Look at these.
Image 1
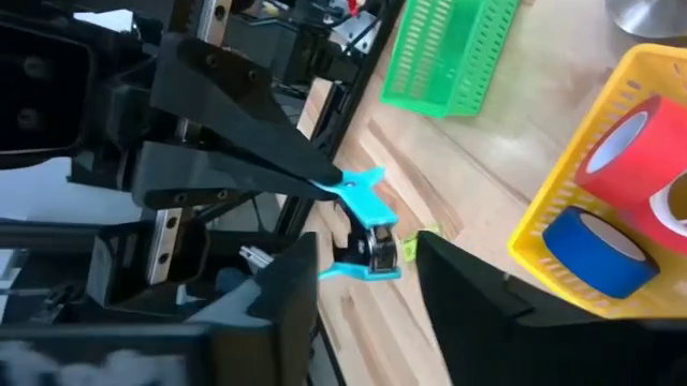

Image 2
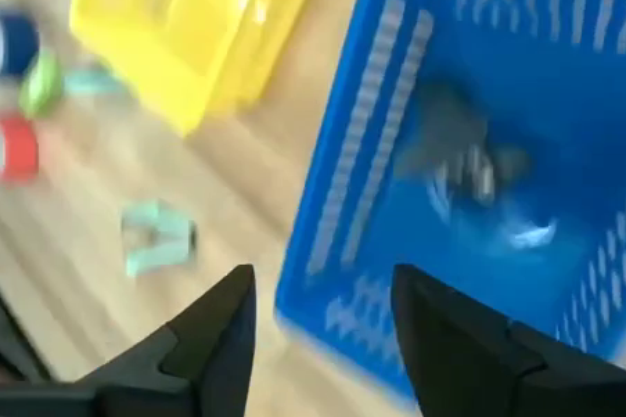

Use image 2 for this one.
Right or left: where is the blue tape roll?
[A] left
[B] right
A

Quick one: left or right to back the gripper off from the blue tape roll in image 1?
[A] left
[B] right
A

